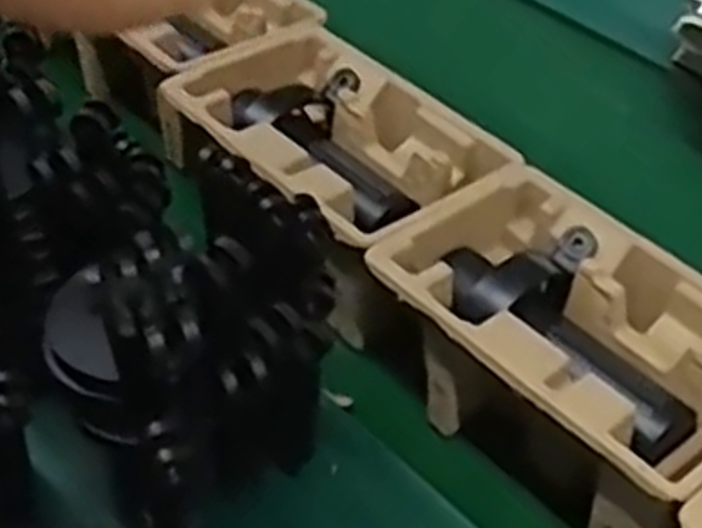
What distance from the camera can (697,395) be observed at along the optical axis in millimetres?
600

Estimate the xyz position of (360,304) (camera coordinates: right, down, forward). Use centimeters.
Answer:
(0.6, 2.6, 70.6)

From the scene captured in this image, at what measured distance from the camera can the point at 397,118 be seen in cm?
76.8

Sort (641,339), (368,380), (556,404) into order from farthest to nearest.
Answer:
(368,380) > (641,339) > (556,404)

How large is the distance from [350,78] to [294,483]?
29.8 cm

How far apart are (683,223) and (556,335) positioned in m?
0.424

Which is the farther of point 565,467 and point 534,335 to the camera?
point 565,467

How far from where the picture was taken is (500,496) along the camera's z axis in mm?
689

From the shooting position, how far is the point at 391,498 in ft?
2.145

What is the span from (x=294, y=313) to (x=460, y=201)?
6.93 inches

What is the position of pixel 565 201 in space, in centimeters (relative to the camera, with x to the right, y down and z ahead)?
(13.2, -3.8, 67.4)

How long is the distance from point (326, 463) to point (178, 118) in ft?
1.014

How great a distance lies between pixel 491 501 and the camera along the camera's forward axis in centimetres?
69.0

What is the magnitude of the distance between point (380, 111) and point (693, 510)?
1.207 ft

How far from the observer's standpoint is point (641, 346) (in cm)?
63.7

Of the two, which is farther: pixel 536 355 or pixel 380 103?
pixel 380 103

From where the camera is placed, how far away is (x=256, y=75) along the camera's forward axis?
0.803 metres

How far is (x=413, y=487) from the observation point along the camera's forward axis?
2.156 feet

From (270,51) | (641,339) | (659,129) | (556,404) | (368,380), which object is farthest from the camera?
(659,129)

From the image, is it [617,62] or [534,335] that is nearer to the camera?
[534,335]

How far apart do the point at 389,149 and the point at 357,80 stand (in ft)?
0.195

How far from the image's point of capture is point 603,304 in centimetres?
63.5

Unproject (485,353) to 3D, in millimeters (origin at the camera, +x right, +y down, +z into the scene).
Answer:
(71, 47, 583)
